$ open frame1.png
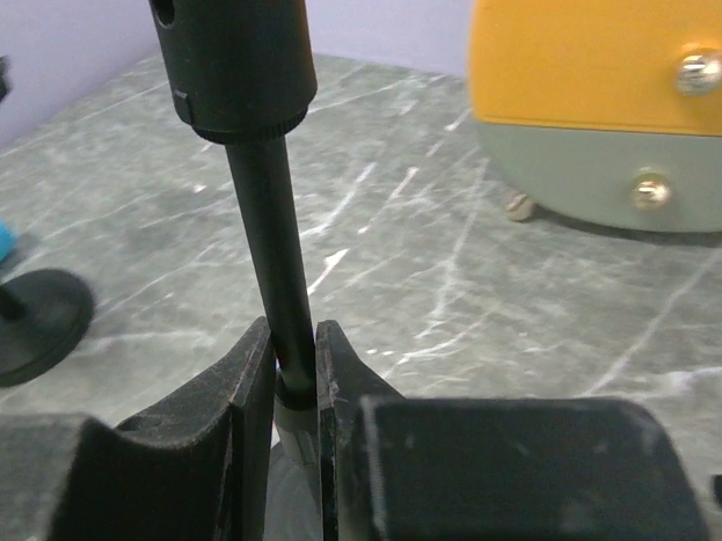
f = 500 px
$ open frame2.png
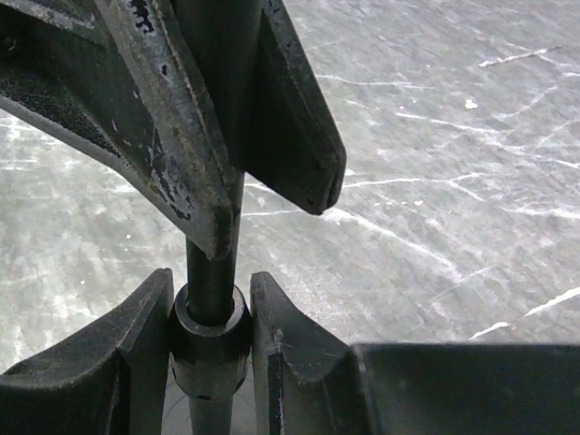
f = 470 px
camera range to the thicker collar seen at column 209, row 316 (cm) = 12
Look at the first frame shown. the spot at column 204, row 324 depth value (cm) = 37
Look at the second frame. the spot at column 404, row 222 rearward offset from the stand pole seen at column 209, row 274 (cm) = 24
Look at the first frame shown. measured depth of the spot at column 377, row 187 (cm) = 45
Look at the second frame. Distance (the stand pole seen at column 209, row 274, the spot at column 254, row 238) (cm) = 22
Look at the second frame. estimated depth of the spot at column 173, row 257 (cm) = 31
